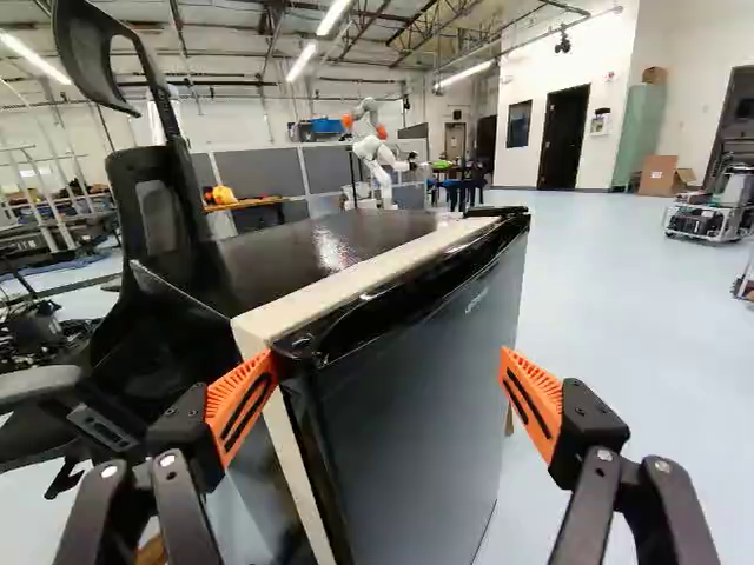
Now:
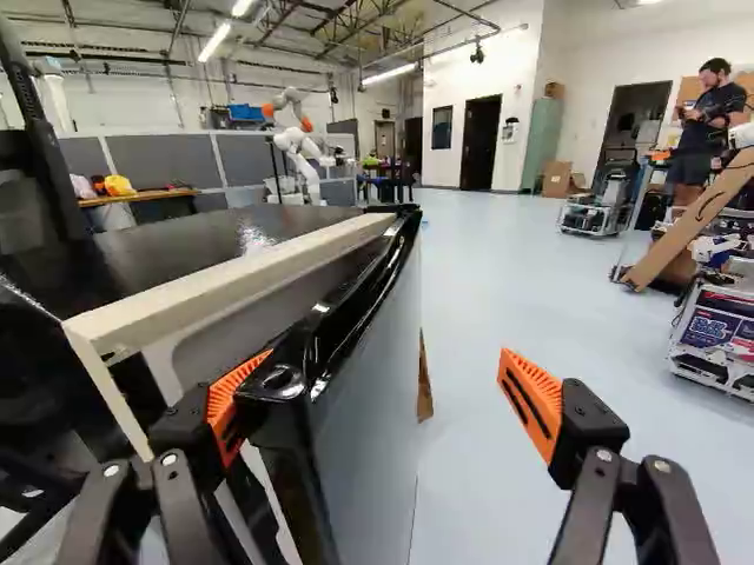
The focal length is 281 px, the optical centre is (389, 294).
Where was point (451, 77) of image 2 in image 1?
[531, 70]
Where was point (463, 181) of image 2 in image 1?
[541, 181]
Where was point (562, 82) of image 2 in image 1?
[664, 66]
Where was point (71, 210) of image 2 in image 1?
[199, 217]
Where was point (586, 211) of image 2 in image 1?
[699, 212]
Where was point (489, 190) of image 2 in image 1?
[573, 189]
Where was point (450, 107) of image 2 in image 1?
[529, 102]
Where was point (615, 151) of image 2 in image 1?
[733, 142]
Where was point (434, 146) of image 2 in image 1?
[509, 144]
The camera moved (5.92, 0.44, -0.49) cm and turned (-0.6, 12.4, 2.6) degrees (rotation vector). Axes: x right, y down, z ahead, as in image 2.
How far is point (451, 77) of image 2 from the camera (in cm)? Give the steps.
Match in image 1: (531, 70)
Lens distortion: small
Corrected for the turn = (531, 70) rotated by (0.6, -12.4, -2.6) degrees = (453, 78)
Shift in x = 453 - 451 = 2 px, too small to triangulate
Depth ≈ 667.6 cm
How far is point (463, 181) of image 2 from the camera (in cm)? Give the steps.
Match in image 1: (541, 181)
Lens distortion: small
Corrected for the turn = (541, 181) rotated by (0.6, -12.4, -2.6) degrees = (465, 182)
Shift in x = 465 - 463 = 2 px, too small to triangulate
Depth ≈ 740.3 cm
